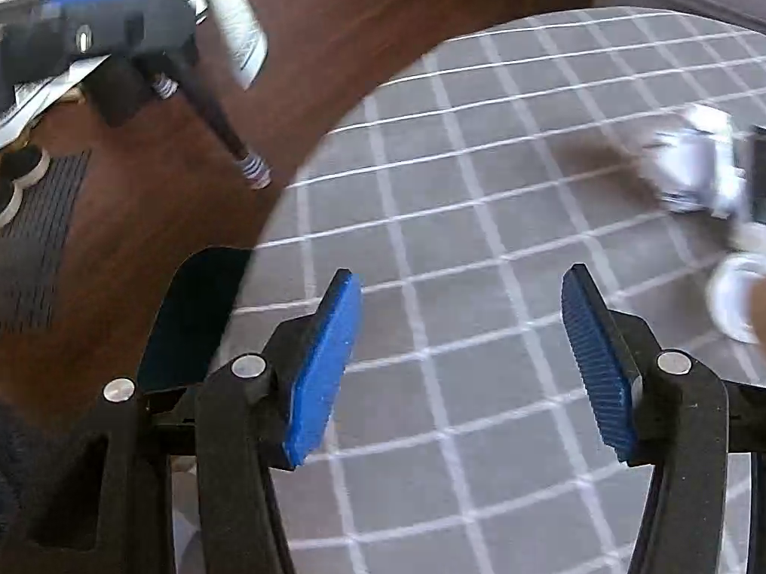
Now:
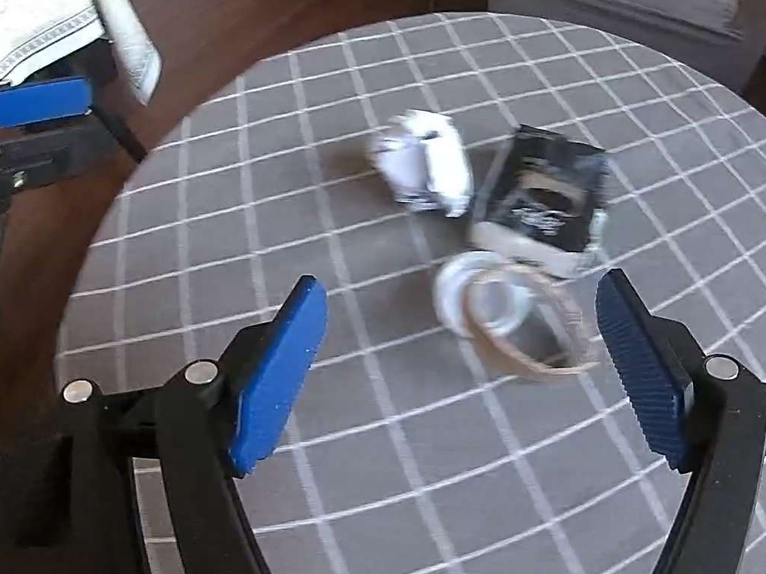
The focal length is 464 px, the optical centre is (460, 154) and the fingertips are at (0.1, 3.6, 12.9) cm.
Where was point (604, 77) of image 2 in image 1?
out of view
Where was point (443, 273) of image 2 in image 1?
[717, 276]
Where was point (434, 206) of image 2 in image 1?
[698, 206]
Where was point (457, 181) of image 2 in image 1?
[730, 180]
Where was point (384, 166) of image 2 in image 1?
[660, 162]
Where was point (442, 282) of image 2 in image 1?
[715, 285]
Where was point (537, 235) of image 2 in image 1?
out of view
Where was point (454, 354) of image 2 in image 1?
[733, 358]
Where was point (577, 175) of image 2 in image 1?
out of view
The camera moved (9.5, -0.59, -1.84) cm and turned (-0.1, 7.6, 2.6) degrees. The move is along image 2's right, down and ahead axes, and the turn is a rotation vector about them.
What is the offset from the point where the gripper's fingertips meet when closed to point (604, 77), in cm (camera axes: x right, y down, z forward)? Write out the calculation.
Same point in image 1: out of view, so can't triangulate
Depth ~ 32.5 cm
Right of the camera ~ 10.5 cm
Down from the camera ~ -5.6 cm
From the fingertips = (right, down, depth) - fingertips = (10.5, -5.6, 32.5) - (0.1, 3.6, 12.9) = (10.4, -9.2, 19.6) cm
Between the fingers? no
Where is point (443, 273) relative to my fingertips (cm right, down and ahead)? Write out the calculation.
Same point in image 1: (717, 276)
Lens distortion: too large to triangulate
Depth ~ 20.3 cm
Right of the camera = (x - centre x) * depth / focal length = (443 - 460) * 20.3 / 464 = -0.7 cm
Down from the camera = (y - centre y) * depth / focal length = (273 - 154) * 20.3 / 464 = 5.2 cm
From the fingertips = (right, down, depth) - fingertips = (-0.7, 5.2, 20.3) - (0.1, 3.6, 12.9) = (-0.8, 1.6, 7.4) cm
Between the fingers? no
